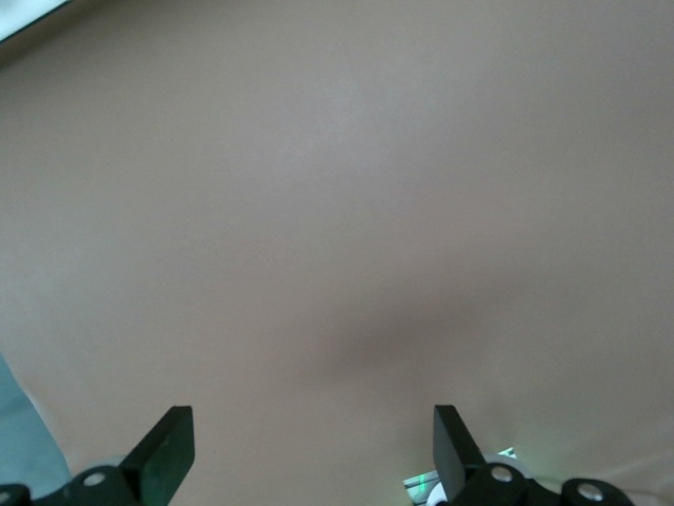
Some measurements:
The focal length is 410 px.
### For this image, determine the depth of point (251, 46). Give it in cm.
approximately 57.7 centimetres

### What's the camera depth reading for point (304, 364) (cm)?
approximately 66.4 centimetres

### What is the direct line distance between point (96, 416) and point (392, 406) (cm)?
approximately 52.8 centimetres

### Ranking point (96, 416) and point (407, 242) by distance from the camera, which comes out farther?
point (96, 416)

